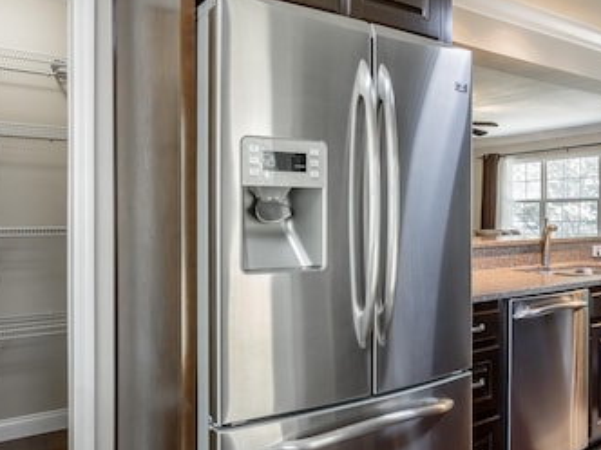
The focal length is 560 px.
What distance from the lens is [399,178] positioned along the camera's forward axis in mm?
1690

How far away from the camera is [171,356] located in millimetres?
1582

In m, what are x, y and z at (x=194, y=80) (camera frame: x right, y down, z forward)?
(-0.28, -0.38, 1.51)

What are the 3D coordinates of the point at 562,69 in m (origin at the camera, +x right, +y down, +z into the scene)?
(1.69, -1.00, 3.52)

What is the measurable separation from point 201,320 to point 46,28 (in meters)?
2.56

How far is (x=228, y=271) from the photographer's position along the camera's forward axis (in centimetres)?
145

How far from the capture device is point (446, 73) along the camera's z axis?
5.96ft

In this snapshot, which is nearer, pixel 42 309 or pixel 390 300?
pixel 390 300

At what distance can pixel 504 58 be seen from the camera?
10.7 ft

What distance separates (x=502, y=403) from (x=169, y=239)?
163 centimetres

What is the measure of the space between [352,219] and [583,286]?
5.51 feet

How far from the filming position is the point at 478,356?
2.27 metres

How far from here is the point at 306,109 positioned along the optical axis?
153 cm

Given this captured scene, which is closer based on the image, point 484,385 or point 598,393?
point 484,385

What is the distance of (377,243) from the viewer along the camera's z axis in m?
1.62

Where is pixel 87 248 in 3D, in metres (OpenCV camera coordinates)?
(-0.77, 0.09, 2.10)

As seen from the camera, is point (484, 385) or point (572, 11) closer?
point (484, 385)

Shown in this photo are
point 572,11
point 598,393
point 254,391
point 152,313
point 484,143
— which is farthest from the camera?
point 484,143

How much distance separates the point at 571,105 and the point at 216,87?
19.3ft

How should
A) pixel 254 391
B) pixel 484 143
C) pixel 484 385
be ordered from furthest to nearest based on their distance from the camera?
1. pixel 484 143
2. pixel 484 385
3. pixel 254 391

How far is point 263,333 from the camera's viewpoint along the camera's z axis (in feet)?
4.84

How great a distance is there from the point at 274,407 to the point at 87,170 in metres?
1.15

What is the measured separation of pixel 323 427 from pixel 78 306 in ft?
3.48
